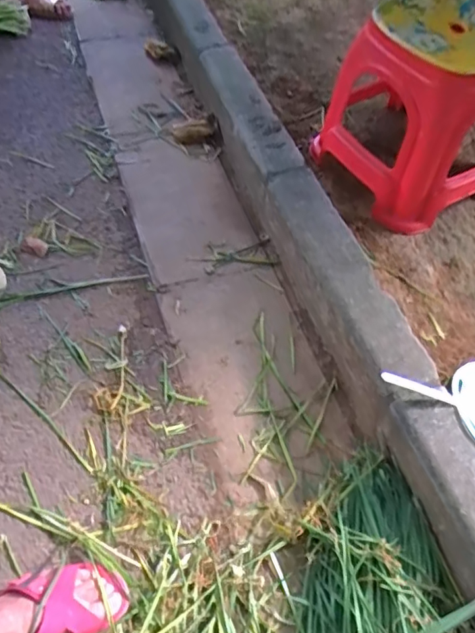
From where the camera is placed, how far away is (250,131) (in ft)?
3.570

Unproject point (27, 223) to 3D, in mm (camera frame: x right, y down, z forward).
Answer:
(-431, -190, 1074)

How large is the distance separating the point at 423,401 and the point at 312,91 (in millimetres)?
848

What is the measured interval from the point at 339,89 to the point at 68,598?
3.055ft

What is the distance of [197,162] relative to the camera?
46.30 inches

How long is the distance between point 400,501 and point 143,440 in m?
0.384

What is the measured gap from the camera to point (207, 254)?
1041 mm

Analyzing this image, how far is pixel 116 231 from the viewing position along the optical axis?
1071mm

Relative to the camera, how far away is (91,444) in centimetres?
78.8

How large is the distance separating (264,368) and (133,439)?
0.825 ft

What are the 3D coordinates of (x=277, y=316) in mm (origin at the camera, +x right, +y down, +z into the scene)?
(72, 2, 962)

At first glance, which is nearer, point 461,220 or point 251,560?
point 251,560

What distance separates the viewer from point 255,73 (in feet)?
4.242

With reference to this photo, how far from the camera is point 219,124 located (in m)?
1.238

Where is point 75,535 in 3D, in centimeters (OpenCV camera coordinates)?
(-22.3, 30.1, 69.7)

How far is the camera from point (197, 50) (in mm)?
1268

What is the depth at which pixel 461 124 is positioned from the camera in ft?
2.917

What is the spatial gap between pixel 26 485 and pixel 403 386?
554 mm

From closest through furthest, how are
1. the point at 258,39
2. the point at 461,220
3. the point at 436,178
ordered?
the point at 436,178 → the point at 461,220 → the point at 258,39

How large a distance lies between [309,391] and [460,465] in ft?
0.882

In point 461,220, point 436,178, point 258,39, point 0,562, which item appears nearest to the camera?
point 0,562

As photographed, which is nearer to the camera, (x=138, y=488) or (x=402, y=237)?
(x=138, y=488)

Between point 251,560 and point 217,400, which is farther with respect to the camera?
point 217,400
